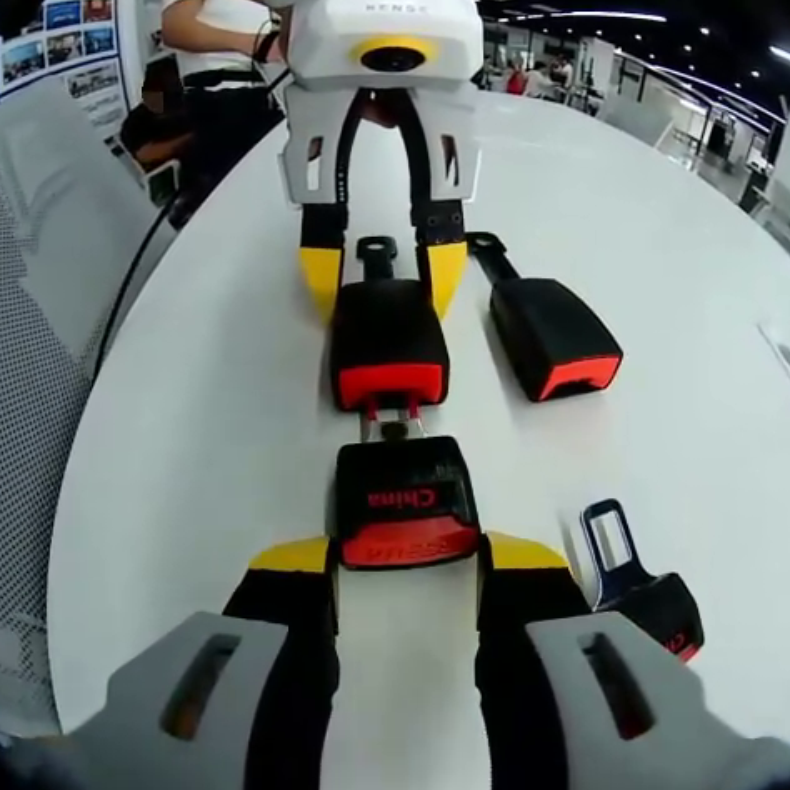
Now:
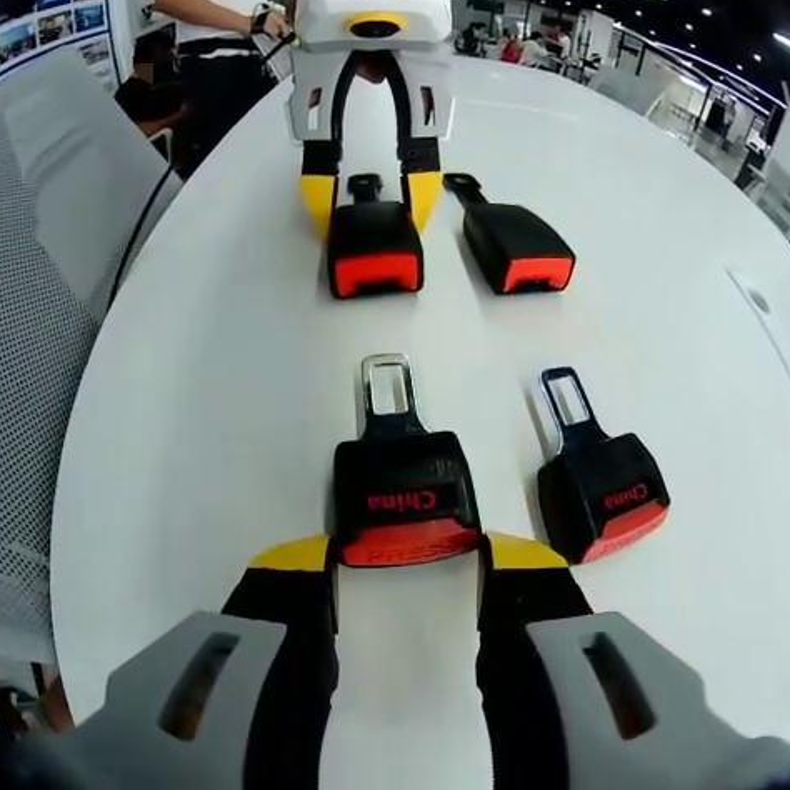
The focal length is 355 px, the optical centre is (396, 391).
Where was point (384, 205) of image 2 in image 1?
[399, 284]
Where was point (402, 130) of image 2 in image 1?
[418, 190]
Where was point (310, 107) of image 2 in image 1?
[310, 161]
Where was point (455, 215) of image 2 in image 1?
[480, 287]
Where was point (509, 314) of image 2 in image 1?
[545, 423]
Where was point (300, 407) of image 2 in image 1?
hidden
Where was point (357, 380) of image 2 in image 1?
hidden
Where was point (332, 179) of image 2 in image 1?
[337, 252]
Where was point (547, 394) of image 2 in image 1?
[588, 535]
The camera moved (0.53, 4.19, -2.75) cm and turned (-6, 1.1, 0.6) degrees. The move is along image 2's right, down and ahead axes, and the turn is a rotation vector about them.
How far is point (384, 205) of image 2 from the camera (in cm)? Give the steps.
In image 1: (399, 284)
Lens distortion: too large to triangulate
Estimated depth ~ 20.2 cm
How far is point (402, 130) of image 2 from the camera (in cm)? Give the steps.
In image 1: (418, 190)
Lens distortion: too large to triangulate
Estimated depth ~ 17.6 cm
